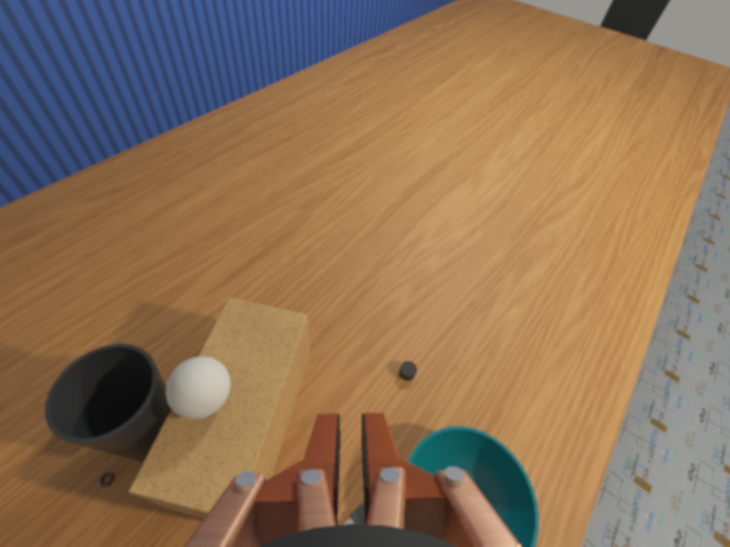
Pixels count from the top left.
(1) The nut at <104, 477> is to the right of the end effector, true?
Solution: No
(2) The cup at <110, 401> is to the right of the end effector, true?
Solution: No
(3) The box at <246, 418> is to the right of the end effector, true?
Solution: No
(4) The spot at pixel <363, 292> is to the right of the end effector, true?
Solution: Yes
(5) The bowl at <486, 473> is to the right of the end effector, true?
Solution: Yes
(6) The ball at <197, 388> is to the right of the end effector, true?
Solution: No
